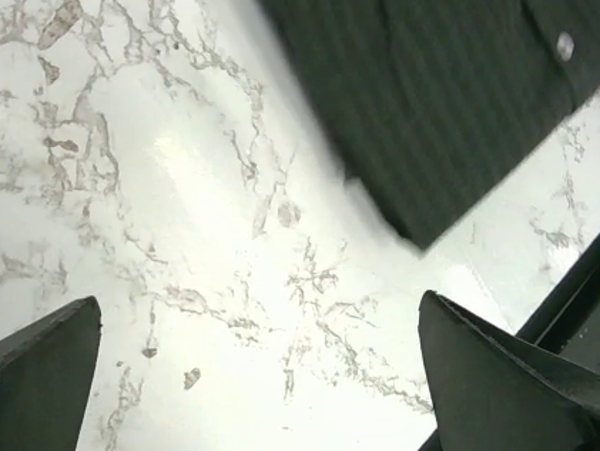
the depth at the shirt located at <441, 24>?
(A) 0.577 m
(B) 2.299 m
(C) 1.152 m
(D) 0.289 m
D

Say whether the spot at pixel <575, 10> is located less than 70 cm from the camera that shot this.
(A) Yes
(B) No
A

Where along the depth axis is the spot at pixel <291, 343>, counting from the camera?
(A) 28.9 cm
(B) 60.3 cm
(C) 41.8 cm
A

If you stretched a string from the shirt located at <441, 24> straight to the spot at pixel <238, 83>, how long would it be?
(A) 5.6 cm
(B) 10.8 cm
B

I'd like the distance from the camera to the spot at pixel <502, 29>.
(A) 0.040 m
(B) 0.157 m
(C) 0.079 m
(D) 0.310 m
D

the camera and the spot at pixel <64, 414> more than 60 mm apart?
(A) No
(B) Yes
B

